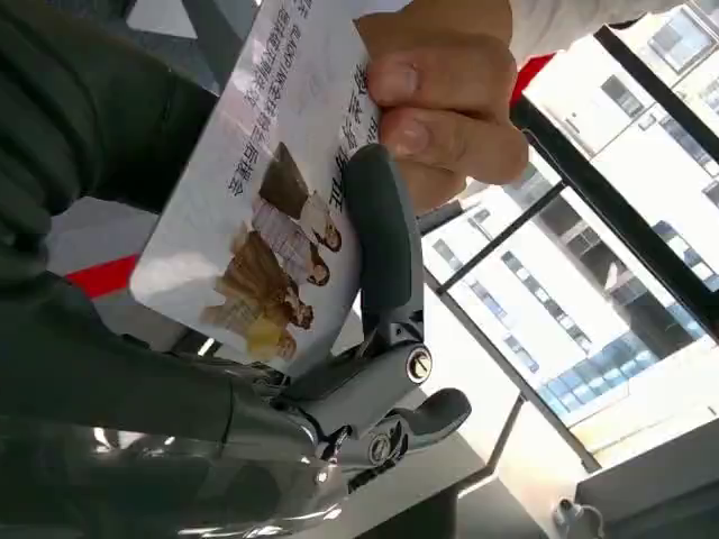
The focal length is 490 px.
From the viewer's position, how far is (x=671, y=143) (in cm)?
264.0

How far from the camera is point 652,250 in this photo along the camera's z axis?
109.69 inches

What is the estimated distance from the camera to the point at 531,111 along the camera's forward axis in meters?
2.93

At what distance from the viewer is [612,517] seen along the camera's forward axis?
2829 millimetres

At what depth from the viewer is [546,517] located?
2759 mm

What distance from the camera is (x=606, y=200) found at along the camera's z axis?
2.86 m

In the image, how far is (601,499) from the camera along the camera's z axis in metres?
2.91

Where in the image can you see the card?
(263,191)

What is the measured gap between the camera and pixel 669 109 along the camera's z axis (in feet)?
8.45
